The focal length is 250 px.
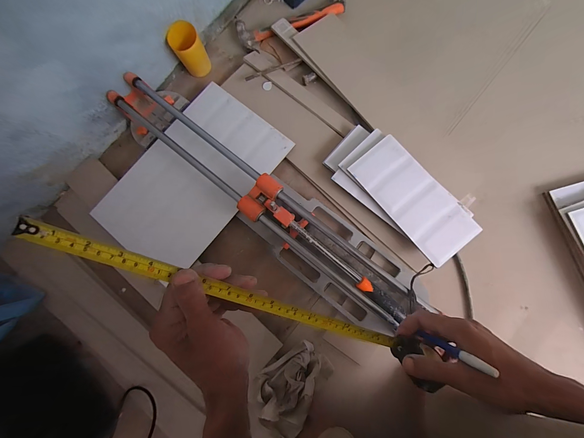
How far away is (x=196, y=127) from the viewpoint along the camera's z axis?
0.50m

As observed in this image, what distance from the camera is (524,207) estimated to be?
51.1 centimetres

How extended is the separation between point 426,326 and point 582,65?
716 mm

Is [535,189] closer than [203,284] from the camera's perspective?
No

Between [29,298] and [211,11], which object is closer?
[29,298]

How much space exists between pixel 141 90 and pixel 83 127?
14.7 centimetres

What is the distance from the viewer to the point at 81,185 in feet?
1.87

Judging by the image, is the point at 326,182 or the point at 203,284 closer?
the point at 203,284

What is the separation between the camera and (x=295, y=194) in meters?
0.52

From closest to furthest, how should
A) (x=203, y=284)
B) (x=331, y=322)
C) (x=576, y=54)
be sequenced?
(x=203, y=284), (x=331, y=322), (x=576, y=54)

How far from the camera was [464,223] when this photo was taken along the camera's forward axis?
45.6cm

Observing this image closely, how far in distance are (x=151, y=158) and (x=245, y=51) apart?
0.36m

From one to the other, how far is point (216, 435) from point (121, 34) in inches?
26.33

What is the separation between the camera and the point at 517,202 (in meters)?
0.52

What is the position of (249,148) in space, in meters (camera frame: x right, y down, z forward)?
(-0.088, -0.145, 0.517)

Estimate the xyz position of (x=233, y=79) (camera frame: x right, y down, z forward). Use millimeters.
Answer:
(-134, -323, 578)

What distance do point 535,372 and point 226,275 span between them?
0.33 meters

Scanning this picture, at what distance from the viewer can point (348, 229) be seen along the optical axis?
1.693 ft

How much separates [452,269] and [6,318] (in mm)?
845

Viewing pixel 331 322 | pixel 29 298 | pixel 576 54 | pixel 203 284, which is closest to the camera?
pixel 203 284

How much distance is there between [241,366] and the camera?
0.792 ft

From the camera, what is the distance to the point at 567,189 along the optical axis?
1.652 ft

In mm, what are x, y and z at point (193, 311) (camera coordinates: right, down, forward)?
(-89, 83, 227)
